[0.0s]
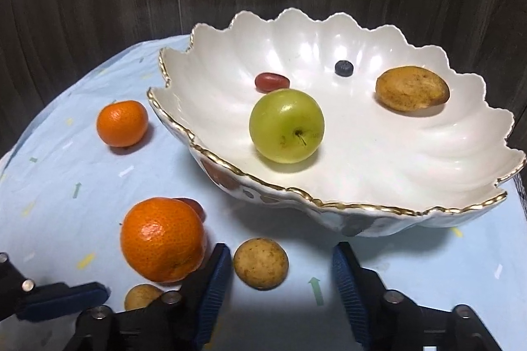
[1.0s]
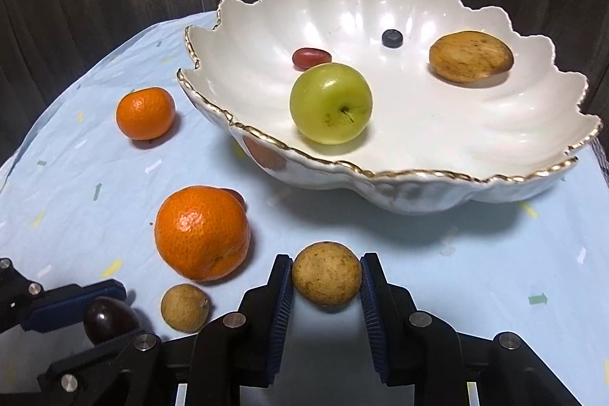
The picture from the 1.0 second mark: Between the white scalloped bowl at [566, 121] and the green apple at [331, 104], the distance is 15.3 cm.
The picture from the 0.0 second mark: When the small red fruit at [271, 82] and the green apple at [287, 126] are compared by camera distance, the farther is the small red fruit.
